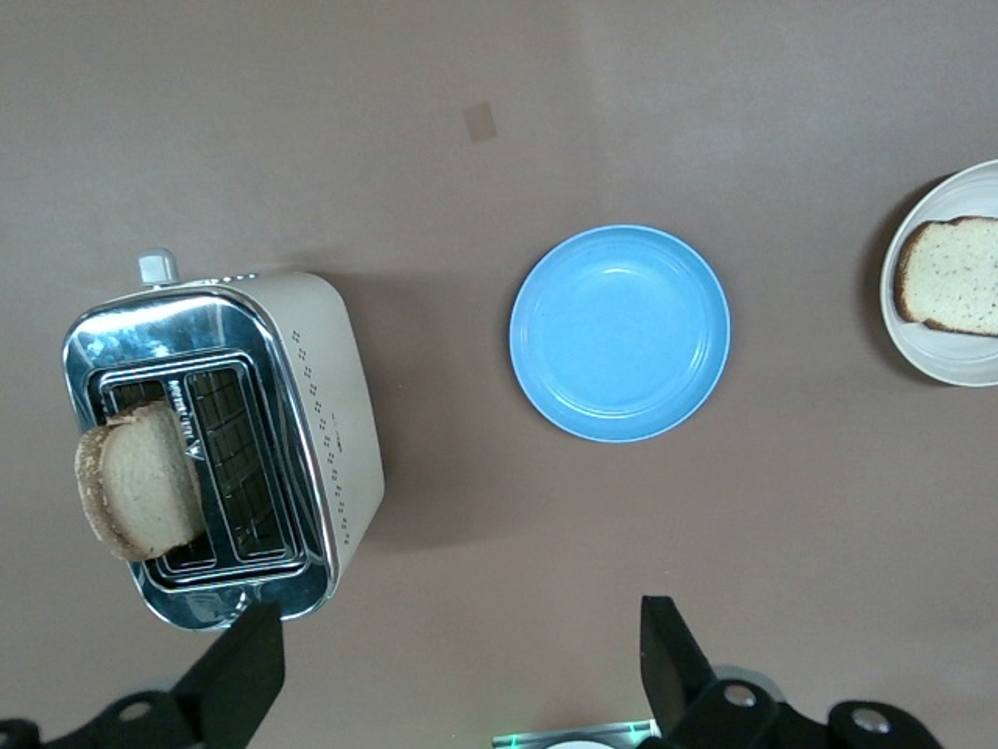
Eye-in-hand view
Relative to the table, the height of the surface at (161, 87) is 0 inches.
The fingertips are 17 inches off the table.
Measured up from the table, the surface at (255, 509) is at 6 inches.
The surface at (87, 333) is 7 inches above the table.
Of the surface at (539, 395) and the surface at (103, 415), the surface at (103, 415) is higher.
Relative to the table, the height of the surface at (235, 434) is 6 inches.
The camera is 22 inches above the table.
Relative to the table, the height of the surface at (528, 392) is 1 inch.
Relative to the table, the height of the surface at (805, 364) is 0 inches.
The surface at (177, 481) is 7 inches above the table.
